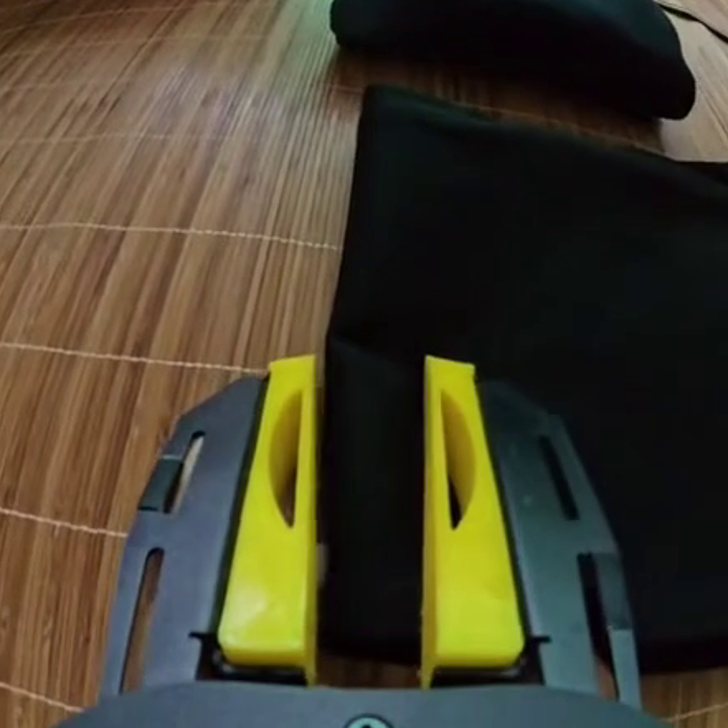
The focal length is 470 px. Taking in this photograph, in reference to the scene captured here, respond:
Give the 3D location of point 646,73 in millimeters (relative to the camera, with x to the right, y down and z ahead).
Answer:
(257, -267, 332)

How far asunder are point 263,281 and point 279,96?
0.600 feet

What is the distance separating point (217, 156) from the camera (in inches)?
11.84

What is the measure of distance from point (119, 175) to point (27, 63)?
0.836ft

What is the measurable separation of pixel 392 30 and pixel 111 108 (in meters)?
0.243

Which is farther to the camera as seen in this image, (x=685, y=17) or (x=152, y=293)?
(x=685, y=17)

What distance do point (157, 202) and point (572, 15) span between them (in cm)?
37.0

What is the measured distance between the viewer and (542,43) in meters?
0.334

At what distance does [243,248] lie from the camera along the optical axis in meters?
0.270

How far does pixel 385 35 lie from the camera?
344 mm

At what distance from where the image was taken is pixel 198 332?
24.4cm

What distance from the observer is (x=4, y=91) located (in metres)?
0.324

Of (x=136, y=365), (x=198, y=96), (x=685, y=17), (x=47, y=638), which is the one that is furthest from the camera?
(x=685, y=17)

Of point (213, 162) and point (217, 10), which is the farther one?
point (217, 10)

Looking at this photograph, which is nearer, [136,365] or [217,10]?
[136,365]

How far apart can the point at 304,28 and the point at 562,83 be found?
0.250 meters

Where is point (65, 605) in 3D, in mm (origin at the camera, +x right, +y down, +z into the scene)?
(-143, 114, 177)

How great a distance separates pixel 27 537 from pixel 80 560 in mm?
33

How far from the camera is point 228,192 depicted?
0.287 meters

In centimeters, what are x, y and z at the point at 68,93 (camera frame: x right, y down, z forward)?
(-26.1, -24.1, 32.3)

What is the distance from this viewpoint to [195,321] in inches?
9.70

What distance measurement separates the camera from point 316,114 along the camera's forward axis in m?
0.329

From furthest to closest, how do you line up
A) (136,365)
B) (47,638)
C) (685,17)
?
(685,17)
(136,365)
(47,638)
